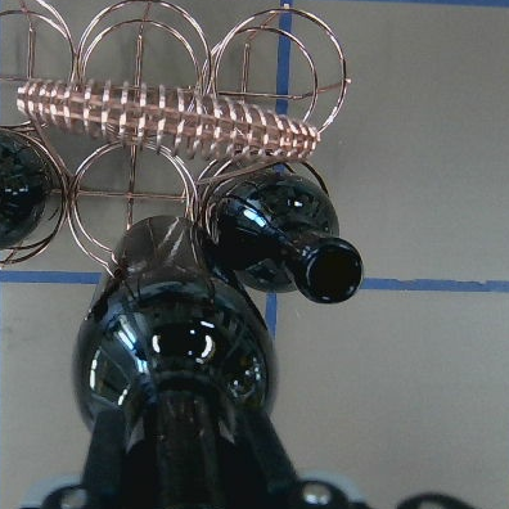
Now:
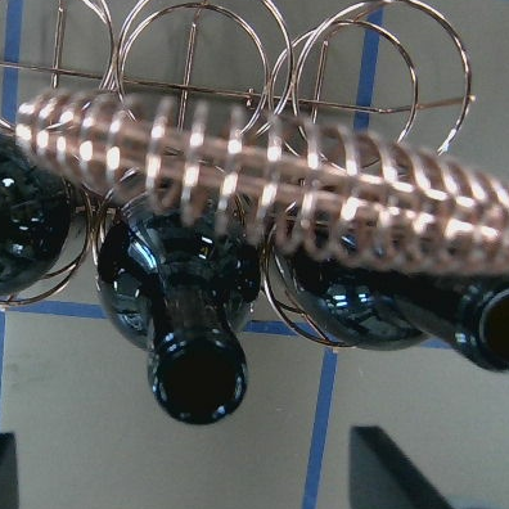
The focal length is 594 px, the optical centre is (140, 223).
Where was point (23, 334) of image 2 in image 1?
[15, 301]
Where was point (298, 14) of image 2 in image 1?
[225, 23]
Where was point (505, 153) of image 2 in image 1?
[399, 126]
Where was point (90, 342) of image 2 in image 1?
[72, 304]
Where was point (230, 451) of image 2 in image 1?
hidden
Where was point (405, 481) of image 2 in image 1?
on the gripper
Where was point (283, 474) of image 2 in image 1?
hidden
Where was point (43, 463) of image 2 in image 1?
[38, 410]
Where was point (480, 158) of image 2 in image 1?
[379, 132]
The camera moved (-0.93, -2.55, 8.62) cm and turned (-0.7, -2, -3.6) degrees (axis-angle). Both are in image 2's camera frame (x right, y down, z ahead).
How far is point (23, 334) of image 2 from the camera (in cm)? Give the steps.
Same point in image 1: (15, 301)
Lens distortion: small
Without the rotation = (15, 301) rotated by (0.7, 2, 3.6) degrees = (32, 286)
Parallax in y = 286 - 334 = -48 px
Pixels from centre = 286 - 223 = 63 px
Depth = (focal length * move down - pixels from centre * move ahead) / parallax = (594 * (-2.55) - 63 * 8.62) / (-48) = (-1514.7 - 543.06) / (-48) = -2057.76 / (-48) = 42.9 cm
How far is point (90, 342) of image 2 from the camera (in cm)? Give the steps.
Same point in image 1: (72, 304)
Lens distortion: small
Without the rotation = (72, 304) rotated by (0.7, 2, 3.6) degrees = (88, 293)
Parallax in y = 293 - 342 = -49 px
Pixels from centre = 293 - 223 = 70 px
Depth = (focal length * move down - pixels from centre * move ahead) / parallax = (594 * (-2.55) - 70 * 8.62) / (-49) = (-1514.7 - 603.4) / (-49) = -2118.1 / (-49) = 43.2 cm
